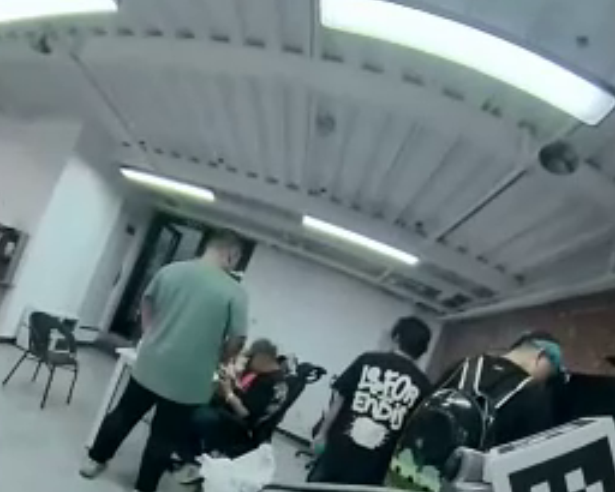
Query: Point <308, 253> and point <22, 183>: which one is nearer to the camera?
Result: Point <22, 183>.
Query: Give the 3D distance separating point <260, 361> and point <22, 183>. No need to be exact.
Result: Roughly 11 ft in a straight line.
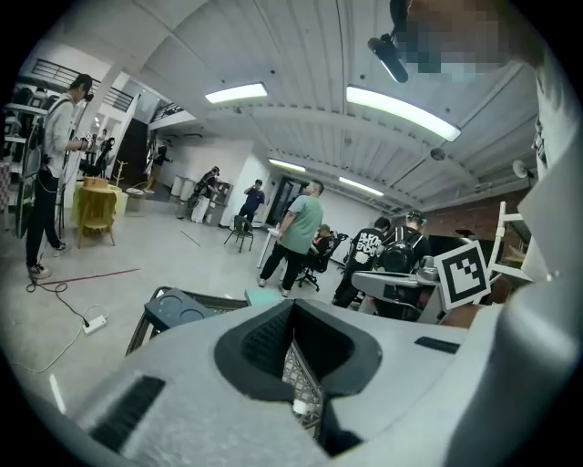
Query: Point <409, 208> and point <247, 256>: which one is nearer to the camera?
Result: Point <247, 256>.
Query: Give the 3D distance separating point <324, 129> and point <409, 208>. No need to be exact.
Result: Roughly 12 ft in a straight line.
